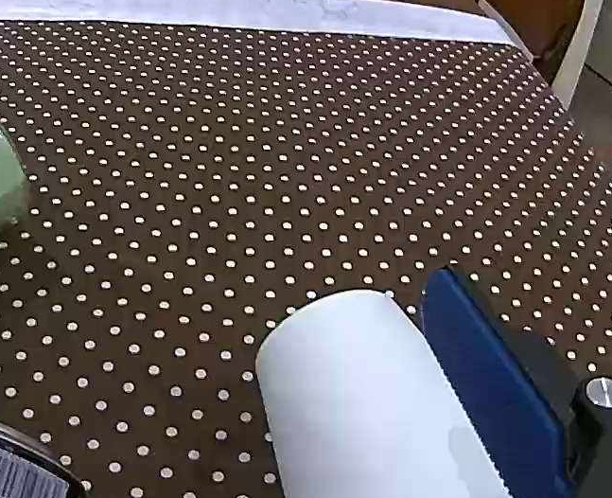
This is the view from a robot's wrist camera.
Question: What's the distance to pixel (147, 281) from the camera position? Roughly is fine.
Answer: 24 cm.

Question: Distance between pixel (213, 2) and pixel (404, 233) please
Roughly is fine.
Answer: 27 cm.

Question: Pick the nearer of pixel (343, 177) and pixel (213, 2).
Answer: Pixel (343, 177).

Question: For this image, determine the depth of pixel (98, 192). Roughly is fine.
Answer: 27 cm.

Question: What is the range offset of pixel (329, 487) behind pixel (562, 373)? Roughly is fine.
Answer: 5 cm.

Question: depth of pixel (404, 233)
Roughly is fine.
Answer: 28 cm.

